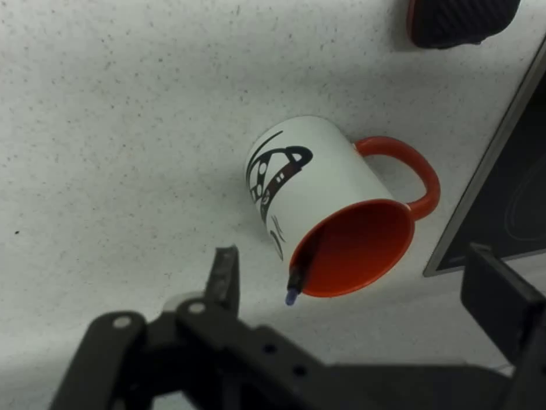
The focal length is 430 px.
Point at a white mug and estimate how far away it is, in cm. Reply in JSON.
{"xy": [326, 205], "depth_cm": 23.6}
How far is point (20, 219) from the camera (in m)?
0.280
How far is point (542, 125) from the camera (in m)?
0.386
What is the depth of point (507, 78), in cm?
33.9
